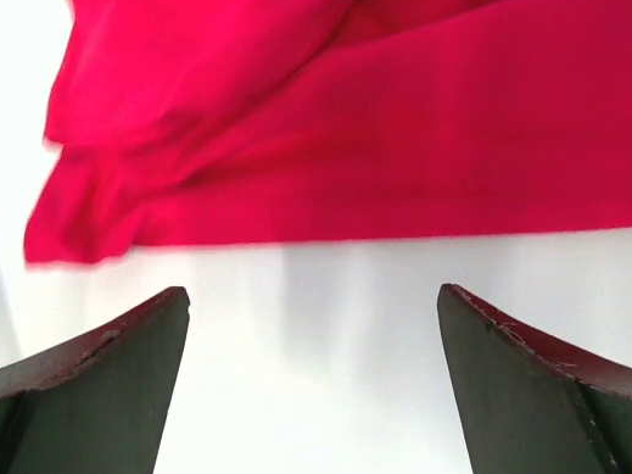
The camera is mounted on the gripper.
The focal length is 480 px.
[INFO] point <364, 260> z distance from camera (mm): 207
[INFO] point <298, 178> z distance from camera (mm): 210
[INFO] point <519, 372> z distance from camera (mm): 91
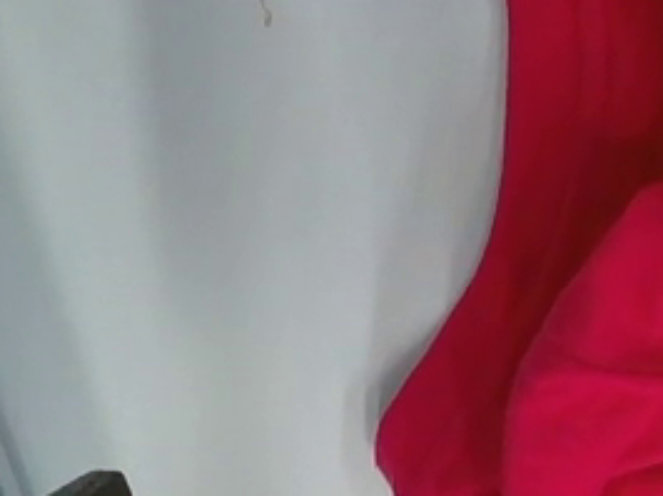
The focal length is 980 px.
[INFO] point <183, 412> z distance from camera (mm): 271
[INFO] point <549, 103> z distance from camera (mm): 221
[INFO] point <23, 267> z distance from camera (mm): 268
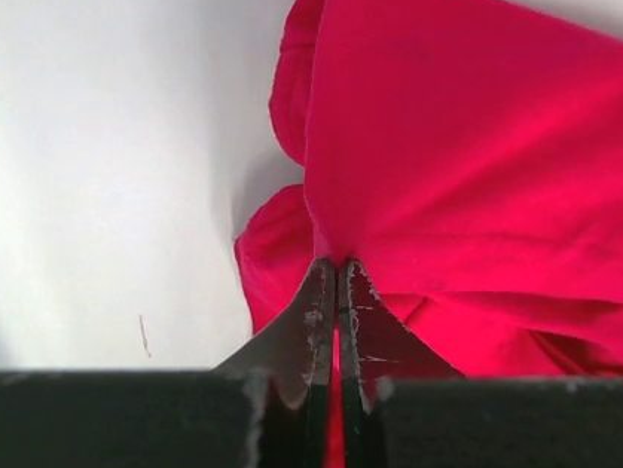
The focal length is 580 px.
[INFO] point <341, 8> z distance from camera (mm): 180
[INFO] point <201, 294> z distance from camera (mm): 263
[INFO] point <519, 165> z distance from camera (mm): 187
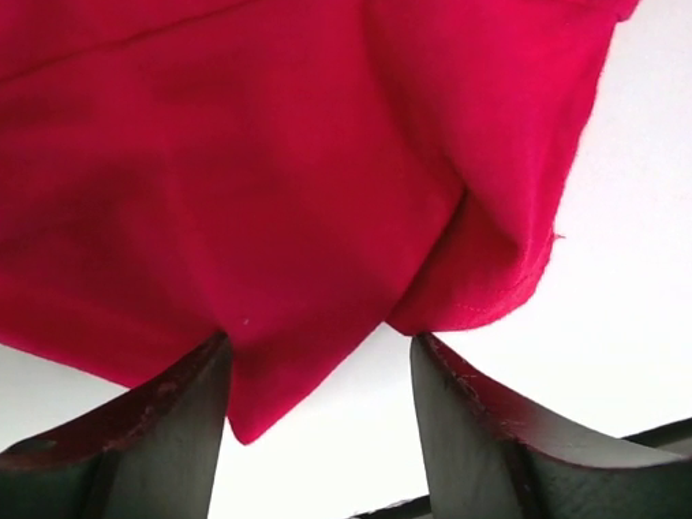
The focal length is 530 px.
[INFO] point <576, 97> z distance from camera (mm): 130
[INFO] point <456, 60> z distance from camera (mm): 116
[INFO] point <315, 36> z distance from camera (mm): 112
